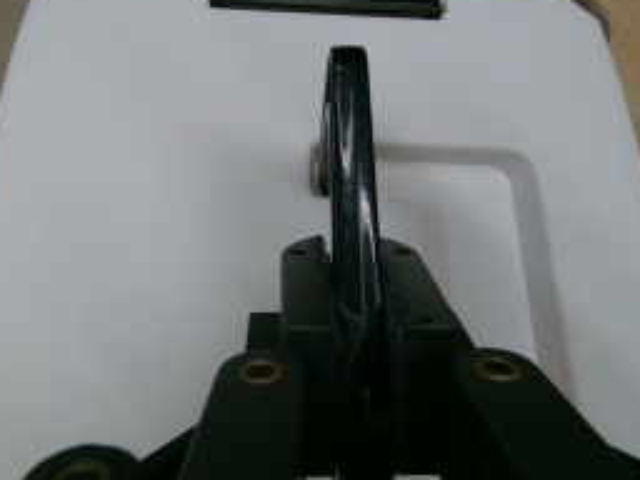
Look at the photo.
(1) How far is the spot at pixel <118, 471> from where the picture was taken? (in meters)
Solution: 0.058 meters.
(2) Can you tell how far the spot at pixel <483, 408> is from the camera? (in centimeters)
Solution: Looks like 6.4 centimeters.
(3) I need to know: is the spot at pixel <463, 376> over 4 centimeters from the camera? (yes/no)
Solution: Yes.
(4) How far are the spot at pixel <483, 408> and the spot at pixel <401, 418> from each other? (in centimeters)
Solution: 1.5 centimeters
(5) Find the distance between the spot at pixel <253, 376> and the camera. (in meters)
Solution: Looks like 0.072 meters.
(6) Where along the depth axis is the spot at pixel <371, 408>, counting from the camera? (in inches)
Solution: 3.2 inches, roughly.
